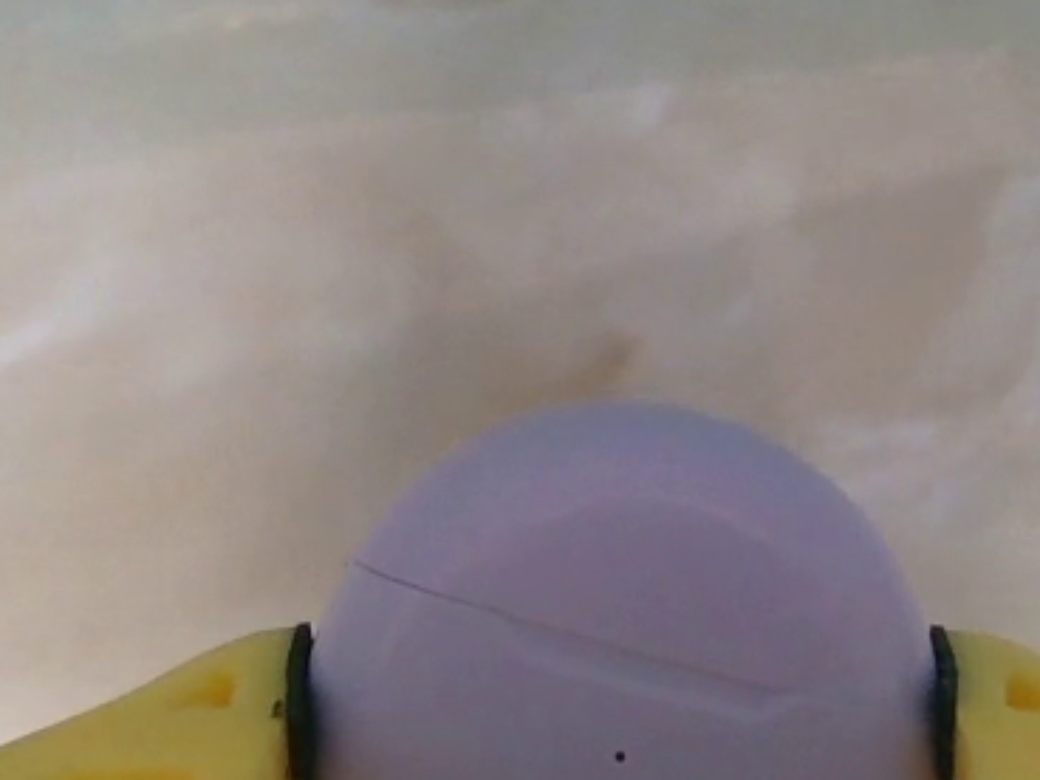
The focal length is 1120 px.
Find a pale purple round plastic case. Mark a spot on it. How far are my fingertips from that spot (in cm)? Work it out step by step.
Where the fingertips would meet: pixel (624, 708), depth ~ 9.3 cm
Pale purple round plastic case: pixel (620, 671), depth ~ 7.6 cm
Ahead = object depth - fingertip depth = 7.6 - 9.3 = -1.7 cm
Right of the fingertips ~ 0.0 cm
Down from the fingertips ~ -0.9 cm
Distance = sqrt(ahead**2 + right**2 + down**2) = sqrt((-1.7)**2 + 0.0**2 + (-0.9)**2) = 1.9 cm
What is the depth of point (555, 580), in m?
0.08
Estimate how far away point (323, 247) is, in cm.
12.8
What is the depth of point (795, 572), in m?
0.08
